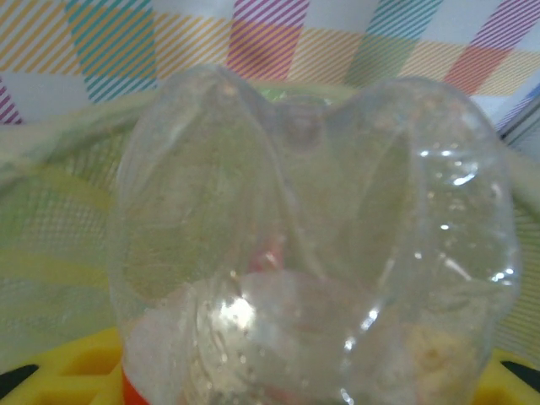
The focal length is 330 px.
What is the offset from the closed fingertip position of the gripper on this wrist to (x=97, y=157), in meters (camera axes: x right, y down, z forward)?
(-0.062, -0.052, 0.028)

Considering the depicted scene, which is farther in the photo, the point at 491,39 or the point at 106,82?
the point at 491,39

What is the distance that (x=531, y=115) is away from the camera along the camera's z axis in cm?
63.2

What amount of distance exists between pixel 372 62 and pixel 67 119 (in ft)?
1.501

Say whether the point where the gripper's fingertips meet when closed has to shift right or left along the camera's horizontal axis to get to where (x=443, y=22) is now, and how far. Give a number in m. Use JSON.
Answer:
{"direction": "right", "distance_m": 0.238}

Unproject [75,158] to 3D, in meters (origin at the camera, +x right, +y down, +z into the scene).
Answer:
(-0.066, -0.016, 0.114)

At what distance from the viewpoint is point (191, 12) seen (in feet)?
1.197

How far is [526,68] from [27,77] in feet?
2.425

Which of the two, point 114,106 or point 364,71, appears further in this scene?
point 364,71

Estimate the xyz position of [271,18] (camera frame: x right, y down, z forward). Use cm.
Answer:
(0.7, -21.9, 38.8)

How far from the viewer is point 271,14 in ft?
1.264

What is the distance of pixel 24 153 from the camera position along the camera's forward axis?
10.1 cm

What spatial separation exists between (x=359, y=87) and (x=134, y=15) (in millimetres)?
324

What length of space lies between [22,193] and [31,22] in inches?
13.58

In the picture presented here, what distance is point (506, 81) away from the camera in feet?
1.846

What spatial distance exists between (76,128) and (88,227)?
45mm

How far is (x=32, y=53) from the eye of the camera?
36.7 centimetres

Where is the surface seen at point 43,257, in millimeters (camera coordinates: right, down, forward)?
(-84, 20, 124)

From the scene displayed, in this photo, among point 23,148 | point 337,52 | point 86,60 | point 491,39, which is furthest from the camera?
point 491,39

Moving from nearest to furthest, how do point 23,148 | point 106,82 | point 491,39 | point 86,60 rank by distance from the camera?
point 23,148, point 86,60, point 106,82, point 491,39

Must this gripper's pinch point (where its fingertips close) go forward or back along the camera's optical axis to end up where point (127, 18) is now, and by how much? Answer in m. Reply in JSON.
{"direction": "forward", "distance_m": 0.263}

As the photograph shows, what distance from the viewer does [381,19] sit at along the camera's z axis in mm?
417

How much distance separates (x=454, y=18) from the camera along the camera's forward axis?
1.432ft

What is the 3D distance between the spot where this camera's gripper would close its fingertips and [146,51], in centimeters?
39.6

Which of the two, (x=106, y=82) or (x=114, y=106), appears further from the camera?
(x=106, y=82)

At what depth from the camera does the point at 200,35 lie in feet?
1.275
